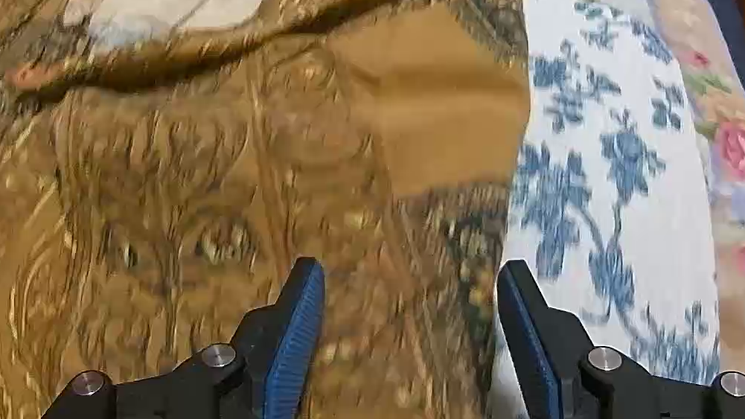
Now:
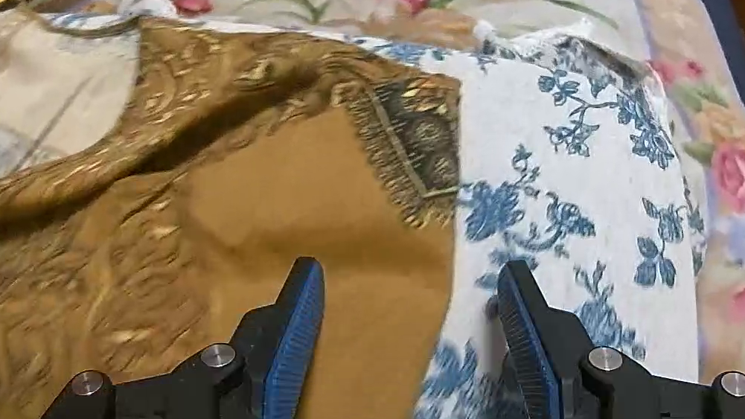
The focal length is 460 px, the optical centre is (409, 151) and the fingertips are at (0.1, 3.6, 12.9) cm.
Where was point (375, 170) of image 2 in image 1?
[472, 36]
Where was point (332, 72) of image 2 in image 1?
out of view
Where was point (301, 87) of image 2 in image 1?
out of view
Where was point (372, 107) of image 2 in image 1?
[465, 2]
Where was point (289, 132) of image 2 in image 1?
[403, 17]
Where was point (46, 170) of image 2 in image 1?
[199, 34]
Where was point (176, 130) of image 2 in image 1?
[318, 10]
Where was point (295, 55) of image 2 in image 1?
out of view
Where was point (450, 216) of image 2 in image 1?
[526, 67]
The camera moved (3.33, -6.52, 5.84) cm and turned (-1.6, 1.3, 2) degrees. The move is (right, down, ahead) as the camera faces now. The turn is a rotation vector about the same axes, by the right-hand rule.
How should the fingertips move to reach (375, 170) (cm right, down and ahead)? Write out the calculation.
Same point in image 1: (472, 36)
Lens distortion: small
Corrected for the turn = (472, 36) rotated by (1.6, -1.3, -2) degrees = (458, 21)
Parallax in y = 21 - 170 = -149 px
Pixels from centre = 21 - 151 = -130 px
Depth = (focal length × move down - pixels from centre × move ahead) / parallax = (460 × (-6.52) - (-130) × 5.84) / (-149) = (-2999.2 - (-759.2)) / (-149) = -2240 / (-149) = 15.0 cm
Right of the camera = (x - centre x) × depth / focal length = (375 - 409) × 15.0 / 460 = -1.1 cm
Down from the camera = (y - centre y) × depth / focal length = (170 - 151) × 15.0 / 460 = 0.6 cm
Offset = (right, down, depth) - fingertips = (-1.1, 0.6, 15.0) - (0.1, 3.6, 12.9) = (-1.2, -3.0, 2.1) cm
Is that point where the fingertips would close? no
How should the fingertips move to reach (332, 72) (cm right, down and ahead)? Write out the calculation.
Same point in image 1: out of view, so can't triangulate
Depth ≈ 16.8 cm
Right of the camera = (x - centre x) × depth / focal length = (332 - 409) × 16.8 / 460 = -2.8 cm
Down from the camera = (y - centre y) × depth / focal length = (72 - 151) × 16.8 / 460 = -2.9 cm
Offset = (right, down, depth) - fingertips = (-2.8, -2.9, 16.8) - (0.1, 3.6, 12.9) = (-2.9, -6.5, 3.9) cm
Is that point where the fingertips would close? no
